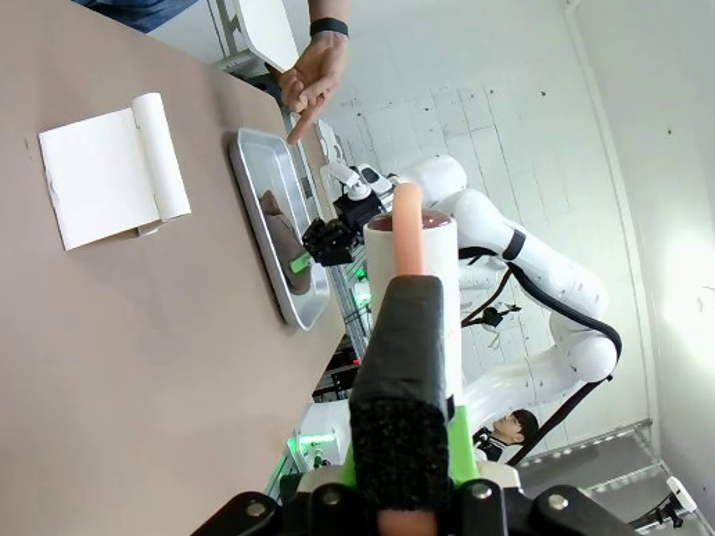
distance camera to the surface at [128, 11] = 2.1 ft
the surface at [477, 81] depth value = 11.7 ft
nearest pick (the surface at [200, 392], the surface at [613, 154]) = the surface at [200, 392]
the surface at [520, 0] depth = 11.0 ft
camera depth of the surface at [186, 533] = 1.3 ft
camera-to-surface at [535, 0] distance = 10.9 ft
